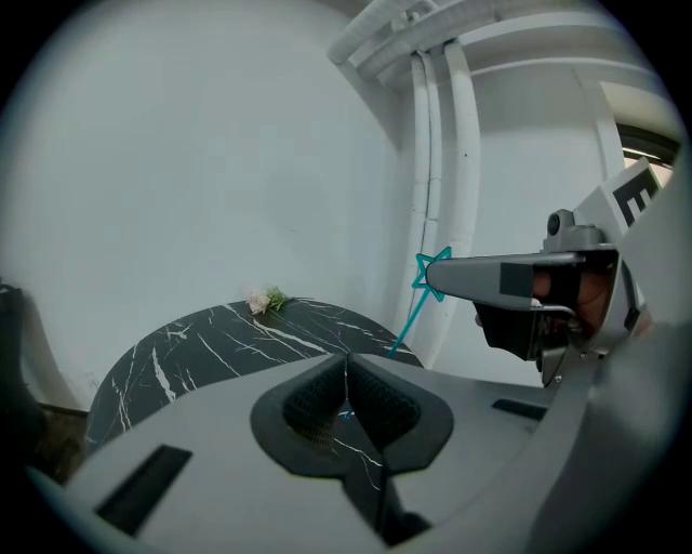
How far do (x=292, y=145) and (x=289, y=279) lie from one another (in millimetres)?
604

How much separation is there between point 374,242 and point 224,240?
780 millimetres

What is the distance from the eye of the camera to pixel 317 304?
675 millimetres

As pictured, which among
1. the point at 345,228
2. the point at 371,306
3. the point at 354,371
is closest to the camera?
the point at 354,371

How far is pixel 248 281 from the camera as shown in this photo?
0.626 m

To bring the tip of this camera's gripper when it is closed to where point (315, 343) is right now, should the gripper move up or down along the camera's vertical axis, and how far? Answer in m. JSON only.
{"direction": "down", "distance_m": 0.134}

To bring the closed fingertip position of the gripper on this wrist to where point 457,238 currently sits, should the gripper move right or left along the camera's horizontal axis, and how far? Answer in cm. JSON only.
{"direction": "right", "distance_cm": 40.3}

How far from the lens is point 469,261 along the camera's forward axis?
0.093 m

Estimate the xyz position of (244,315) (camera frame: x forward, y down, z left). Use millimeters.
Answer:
(530, 144, 368)

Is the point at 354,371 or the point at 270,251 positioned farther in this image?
the point at 270,251

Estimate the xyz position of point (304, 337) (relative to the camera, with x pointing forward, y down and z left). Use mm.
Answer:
(454, 179, 123)

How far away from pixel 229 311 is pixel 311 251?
43.6 cm

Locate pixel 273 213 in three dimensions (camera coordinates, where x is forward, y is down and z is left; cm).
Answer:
(62.2, -25.8, 30.4)

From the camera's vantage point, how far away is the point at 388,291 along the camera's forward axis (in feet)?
3.620

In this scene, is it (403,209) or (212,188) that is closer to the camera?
(212,188)

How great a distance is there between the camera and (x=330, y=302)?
0.887 m

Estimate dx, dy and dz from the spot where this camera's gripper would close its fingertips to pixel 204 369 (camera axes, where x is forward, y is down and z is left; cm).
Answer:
(16.3, 16.1, 33.0)

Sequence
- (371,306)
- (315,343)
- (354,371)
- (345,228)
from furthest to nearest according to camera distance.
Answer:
(371,306)
(345,228)
(315,343)
(354,371)

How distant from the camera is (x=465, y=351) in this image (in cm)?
61.9

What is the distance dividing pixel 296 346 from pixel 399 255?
83.3 cm

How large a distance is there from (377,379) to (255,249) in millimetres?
684

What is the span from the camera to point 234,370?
295mm

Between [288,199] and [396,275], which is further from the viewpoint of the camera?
[396,275]

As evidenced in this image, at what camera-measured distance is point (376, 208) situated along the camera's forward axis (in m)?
0.924

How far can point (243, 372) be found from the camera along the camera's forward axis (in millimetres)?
295

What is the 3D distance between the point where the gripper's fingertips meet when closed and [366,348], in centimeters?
34.5

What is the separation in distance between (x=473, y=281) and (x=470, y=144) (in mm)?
703
